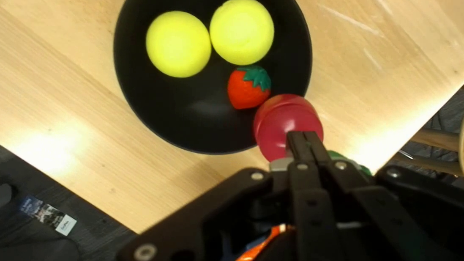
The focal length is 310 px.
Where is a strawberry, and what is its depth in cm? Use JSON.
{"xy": [248, 89], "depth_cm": 29.7}
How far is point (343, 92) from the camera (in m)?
0.35
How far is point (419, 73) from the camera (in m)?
0.36
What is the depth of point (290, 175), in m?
0.12
